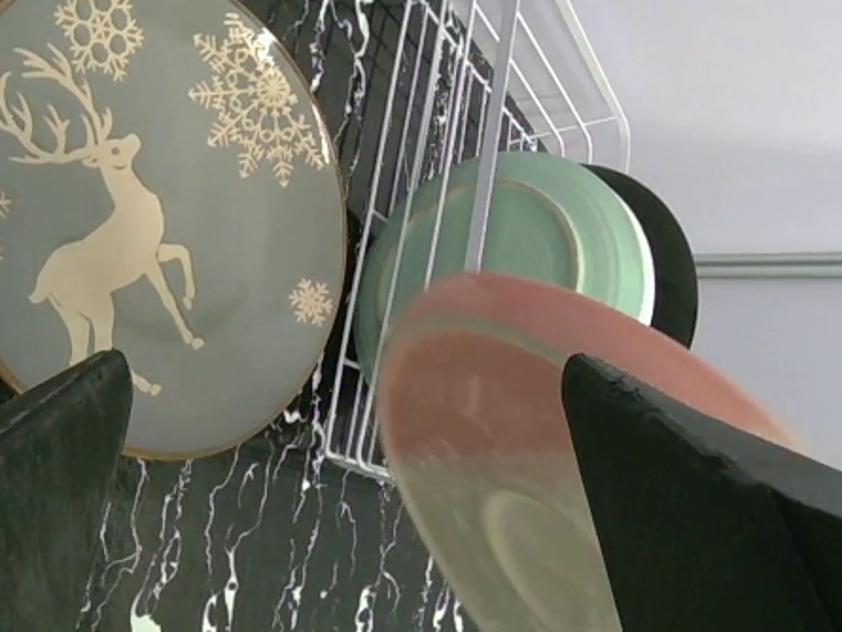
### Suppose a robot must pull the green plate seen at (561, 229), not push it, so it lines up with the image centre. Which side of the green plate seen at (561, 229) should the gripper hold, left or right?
left

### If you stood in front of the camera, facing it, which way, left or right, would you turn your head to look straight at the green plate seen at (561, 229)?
left

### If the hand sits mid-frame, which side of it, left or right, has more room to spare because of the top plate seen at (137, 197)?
right

